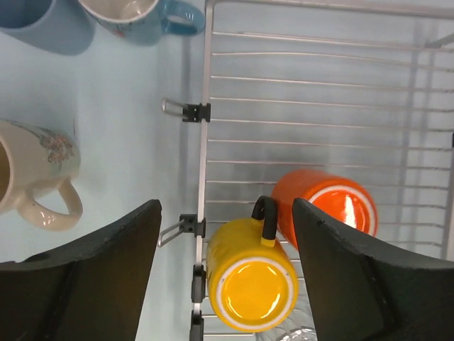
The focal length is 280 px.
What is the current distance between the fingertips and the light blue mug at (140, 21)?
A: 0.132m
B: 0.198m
B
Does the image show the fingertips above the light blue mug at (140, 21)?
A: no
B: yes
A
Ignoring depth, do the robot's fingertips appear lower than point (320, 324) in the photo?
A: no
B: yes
A
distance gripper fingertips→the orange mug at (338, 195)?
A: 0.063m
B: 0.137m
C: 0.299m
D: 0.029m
B
